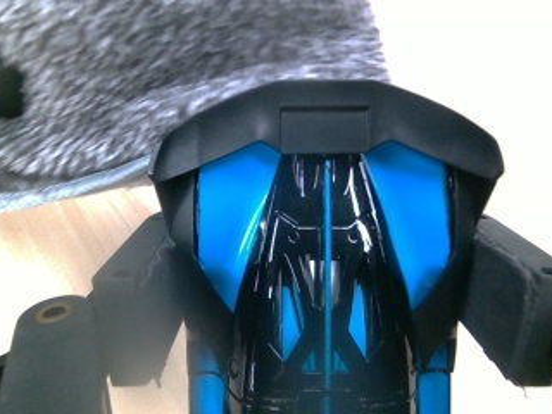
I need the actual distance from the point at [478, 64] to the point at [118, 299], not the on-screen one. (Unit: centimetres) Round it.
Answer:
~23 cm
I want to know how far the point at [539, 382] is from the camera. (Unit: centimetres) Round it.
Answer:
~6 cm
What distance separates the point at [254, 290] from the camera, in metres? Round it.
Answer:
~0.08 m
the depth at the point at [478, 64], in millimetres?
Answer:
~213 mm
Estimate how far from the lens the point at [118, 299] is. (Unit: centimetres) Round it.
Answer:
~6 cm
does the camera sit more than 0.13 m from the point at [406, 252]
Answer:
no
